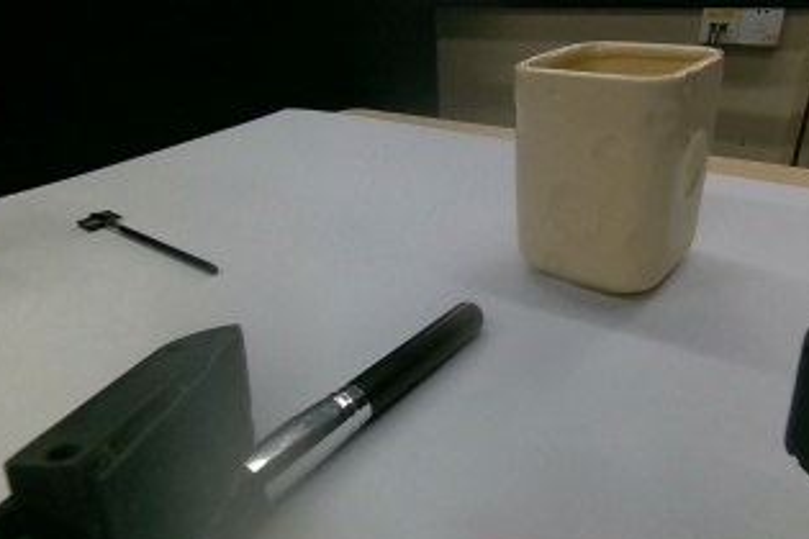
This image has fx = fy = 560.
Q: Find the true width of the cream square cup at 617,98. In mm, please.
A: Maybe 92 mm.
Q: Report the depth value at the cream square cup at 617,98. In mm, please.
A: The camera is 231 mm from the cream square cup at 617,98.
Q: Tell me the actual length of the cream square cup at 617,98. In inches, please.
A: My estimate is 5.3 in.
